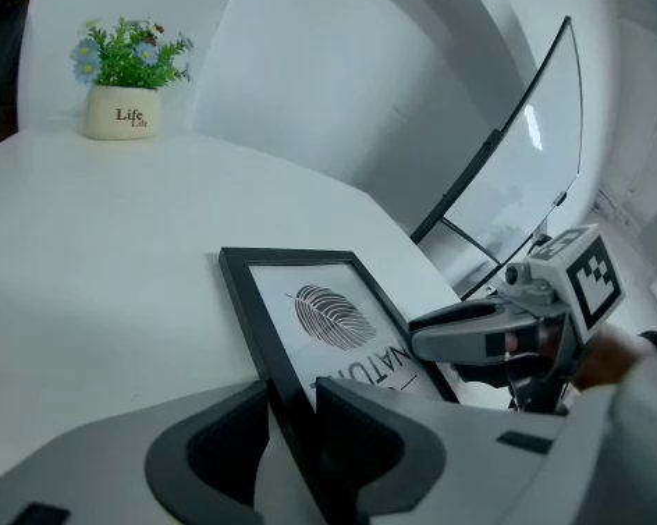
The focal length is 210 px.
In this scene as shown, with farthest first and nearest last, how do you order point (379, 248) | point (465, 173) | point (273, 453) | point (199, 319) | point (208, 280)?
point (465, 173) > point (379, 248) > point (208, 280) > point (199, 319) > point (273, 453)

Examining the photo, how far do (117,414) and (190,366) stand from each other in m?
0.042

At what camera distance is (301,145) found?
2.089ft

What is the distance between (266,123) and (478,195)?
2.392ft

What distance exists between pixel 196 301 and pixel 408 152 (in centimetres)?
93.8

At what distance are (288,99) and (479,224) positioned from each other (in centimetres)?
85.7

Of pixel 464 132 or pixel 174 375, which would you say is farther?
pixel 464 132

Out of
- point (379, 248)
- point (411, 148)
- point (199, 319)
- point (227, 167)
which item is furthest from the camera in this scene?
point (411, 148)

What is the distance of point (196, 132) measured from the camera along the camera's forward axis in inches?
13.93

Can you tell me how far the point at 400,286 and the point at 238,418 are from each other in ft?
0.866

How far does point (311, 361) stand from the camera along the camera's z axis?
128 mm

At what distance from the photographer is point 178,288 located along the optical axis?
0.363 feet

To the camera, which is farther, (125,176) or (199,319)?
(125,176)

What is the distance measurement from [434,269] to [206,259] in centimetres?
46.0

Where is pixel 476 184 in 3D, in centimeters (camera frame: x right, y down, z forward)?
(49.3, -25.8, 62.9)

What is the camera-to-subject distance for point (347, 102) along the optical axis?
23.30 inches

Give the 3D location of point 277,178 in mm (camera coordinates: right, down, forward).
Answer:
(-86, -150, 354)

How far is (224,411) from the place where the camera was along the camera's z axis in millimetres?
59

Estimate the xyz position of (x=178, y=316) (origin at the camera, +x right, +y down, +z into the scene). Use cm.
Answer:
(-8.5, 3.1, 9.9)

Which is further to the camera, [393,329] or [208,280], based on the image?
[393,329]

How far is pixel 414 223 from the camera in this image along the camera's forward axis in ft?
3.757

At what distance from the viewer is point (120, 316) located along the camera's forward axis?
0.253ft

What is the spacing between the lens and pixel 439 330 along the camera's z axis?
0.163 meters
